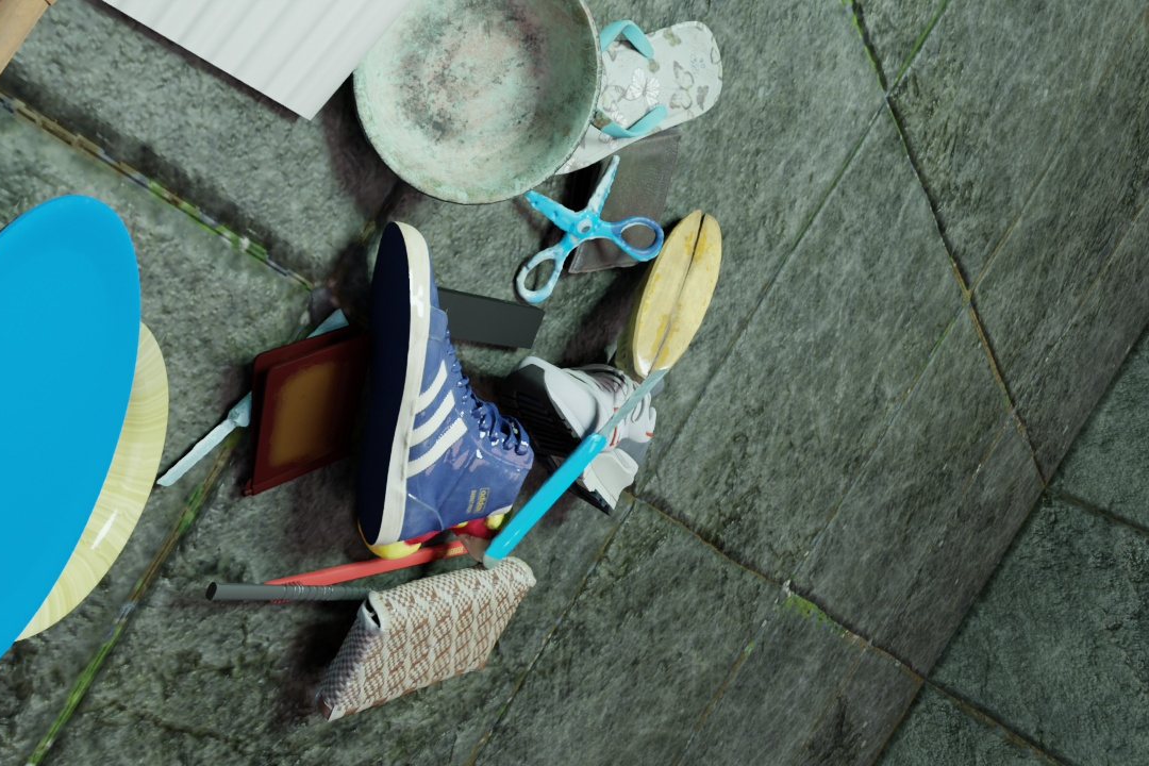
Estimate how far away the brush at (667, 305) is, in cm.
83.4
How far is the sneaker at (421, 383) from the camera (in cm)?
68.5
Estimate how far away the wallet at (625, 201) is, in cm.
79.9
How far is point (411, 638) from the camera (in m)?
0.787
